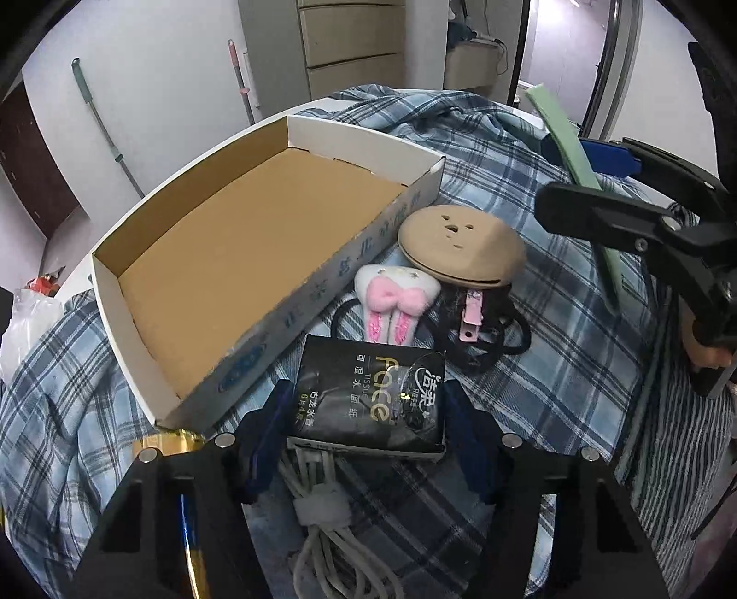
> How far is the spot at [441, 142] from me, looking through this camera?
About 10.9 inches from the camera.
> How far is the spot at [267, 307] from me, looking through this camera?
About 6.5 inches from the camera.
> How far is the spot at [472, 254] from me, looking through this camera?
About 5.7 inches from the camera.
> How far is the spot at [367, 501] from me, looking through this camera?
About 4.3 inches from the camera.
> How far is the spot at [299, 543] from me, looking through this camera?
About 3.8 inches from the camera.
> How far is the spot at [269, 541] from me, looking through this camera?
About 3.8 inches from the camera.
